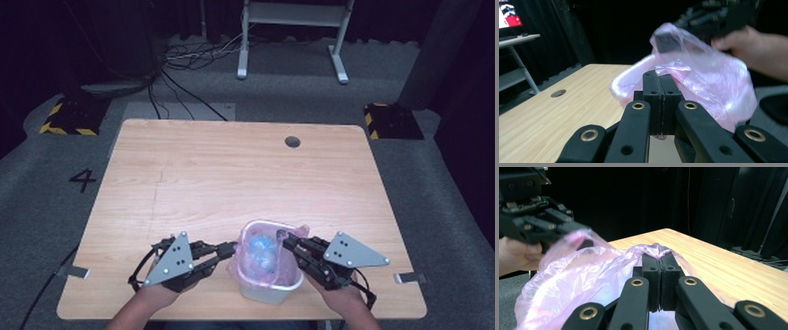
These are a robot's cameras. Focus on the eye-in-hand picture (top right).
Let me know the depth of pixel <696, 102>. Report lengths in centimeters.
7.5 cm
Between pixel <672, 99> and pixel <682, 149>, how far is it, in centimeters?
2.5 cm
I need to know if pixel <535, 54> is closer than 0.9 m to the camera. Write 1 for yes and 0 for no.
0
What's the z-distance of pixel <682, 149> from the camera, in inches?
2.8 in
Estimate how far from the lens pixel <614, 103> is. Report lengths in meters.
0.407 m
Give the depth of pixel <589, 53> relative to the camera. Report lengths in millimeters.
1580 mm
